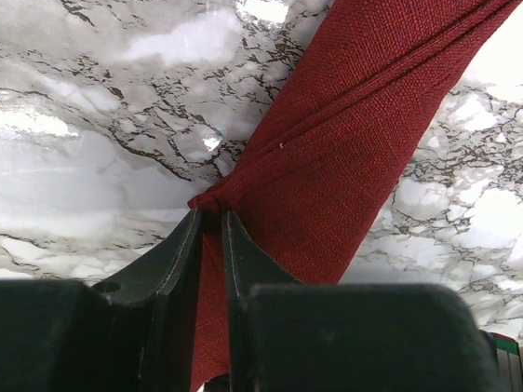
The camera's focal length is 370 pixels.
[request] how far is the hand from the cloth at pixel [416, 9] at the finger tips
[reply] Approx. 10.7 cm
